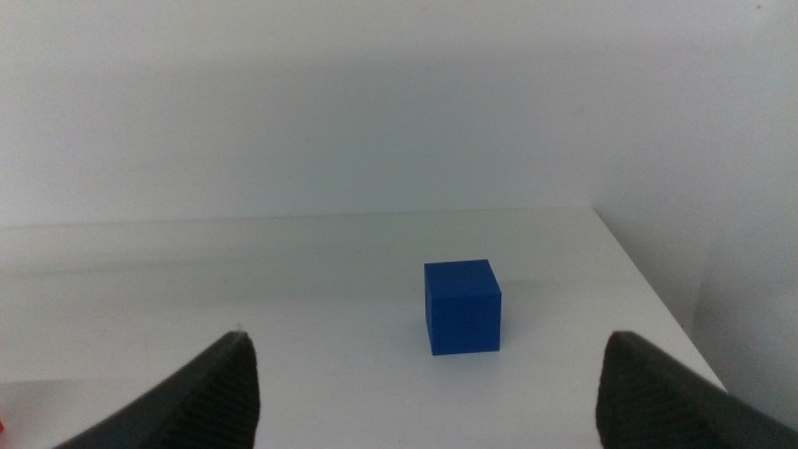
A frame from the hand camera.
Does the small matte dark-blue cube appear on the left or right relative to the tool tip? Tell me briefly. Answer: From what I can see, right.
Going 0.11 meters along the direction the fingers point: short of the small matte dark-blue cube still? Answer: Yes
